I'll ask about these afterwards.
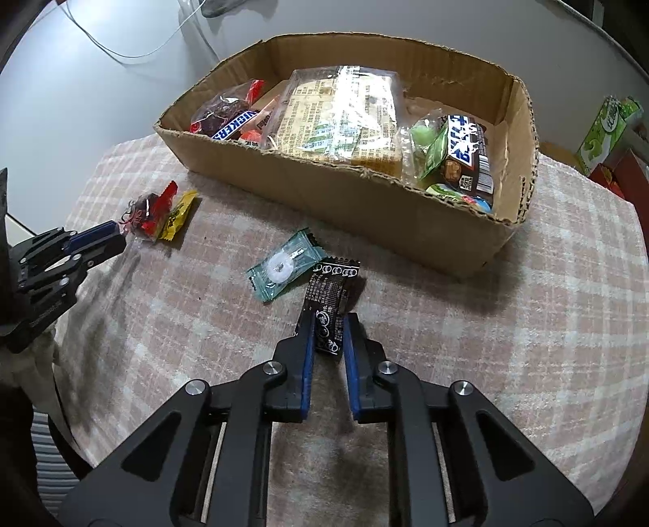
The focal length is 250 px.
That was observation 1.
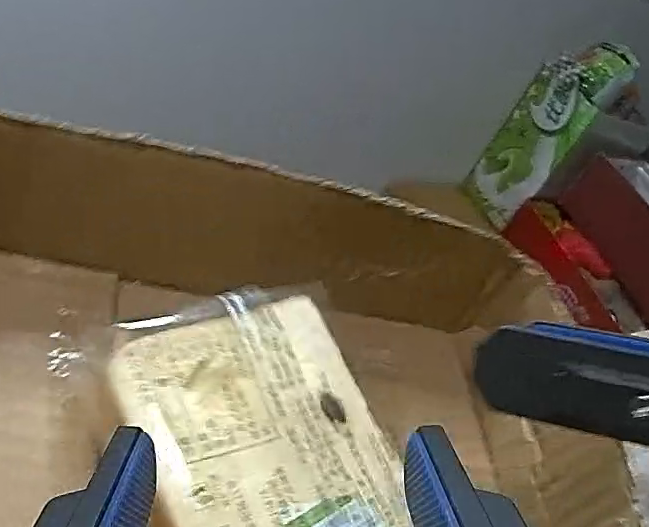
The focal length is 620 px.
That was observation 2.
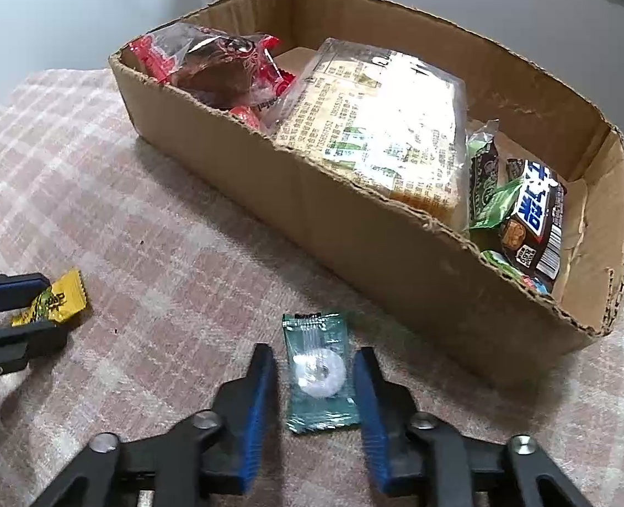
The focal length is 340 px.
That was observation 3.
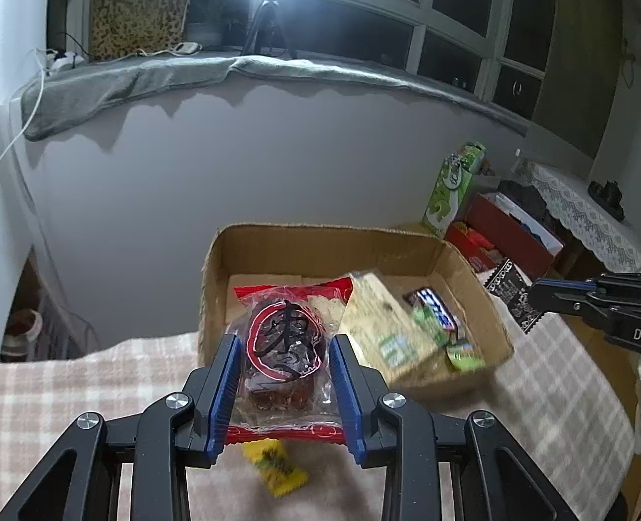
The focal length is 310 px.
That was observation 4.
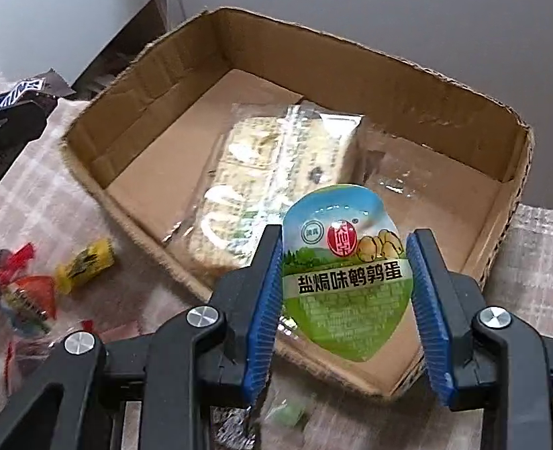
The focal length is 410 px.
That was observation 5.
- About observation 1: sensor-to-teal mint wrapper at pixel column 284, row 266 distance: 5.6 inches.
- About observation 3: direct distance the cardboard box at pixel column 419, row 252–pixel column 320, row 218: 1.4 inches.
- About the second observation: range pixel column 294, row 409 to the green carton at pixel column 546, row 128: 29.0 inches.
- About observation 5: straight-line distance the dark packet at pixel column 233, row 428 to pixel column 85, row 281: 5.5 inches.
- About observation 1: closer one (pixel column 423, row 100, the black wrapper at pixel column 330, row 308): The black wrapper at pixel column 330, row 308.
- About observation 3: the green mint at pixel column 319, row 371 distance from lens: 4.6 inches.
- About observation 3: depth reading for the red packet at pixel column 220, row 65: 5.5 inches.
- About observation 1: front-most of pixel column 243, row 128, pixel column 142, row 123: Pixel column 243, row 128.
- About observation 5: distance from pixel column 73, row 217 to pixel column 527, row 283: 12.5 inches.
